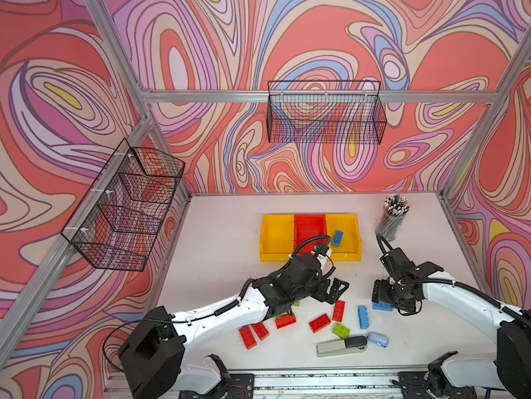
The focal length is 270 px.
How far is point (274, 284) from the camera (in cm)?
60.3
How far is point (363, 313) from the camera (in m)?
0.859
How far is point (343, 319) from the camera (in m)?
0.872
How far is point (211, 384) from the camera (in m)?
0.617
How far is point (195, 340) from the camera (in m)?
0.447
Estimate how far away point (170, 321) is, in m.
0.449
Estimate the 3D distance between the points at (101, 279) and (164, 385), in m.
0.471
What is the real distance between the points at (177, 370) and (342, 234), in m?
0.752
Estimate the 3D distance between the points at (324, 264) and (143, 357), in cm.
43.4
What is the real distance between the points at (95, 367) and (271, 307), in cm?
54.3
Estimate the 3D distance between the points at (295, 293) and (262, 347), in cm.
30.7
